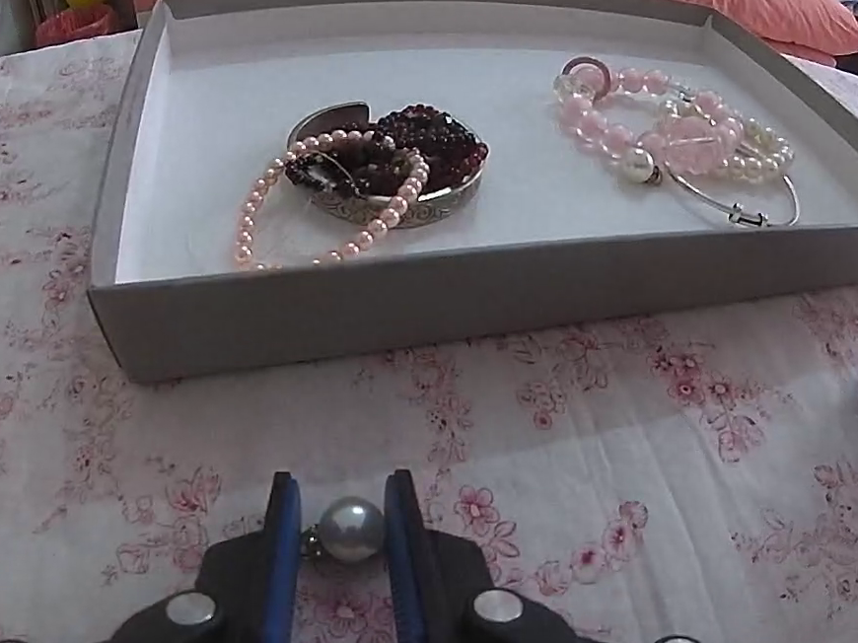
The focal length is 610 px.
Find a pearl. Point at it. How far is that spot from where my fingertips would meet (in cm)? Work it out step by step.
Where the fingertips would meet: pixel (340, 506), depth ≈ 13.1 cm
Pearl: pixel (352, 524), depth ≈ 11.7 cm
Forward = object depth - fingertip depth = 11.7 - 13.1 = -1.4 cm
Right of the fingertips ≈ 0.2 cm
Down from the fingertips ≈ 0.0 cm
Straight-line distance = √(forward² + right² + down²) = √((-1.4)² + 0.2² + 0.0²) = 1.4 cm
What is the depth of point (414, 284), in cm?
13.0
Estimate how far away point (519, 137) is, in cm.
21.7
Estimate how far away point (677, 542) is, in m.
0.119
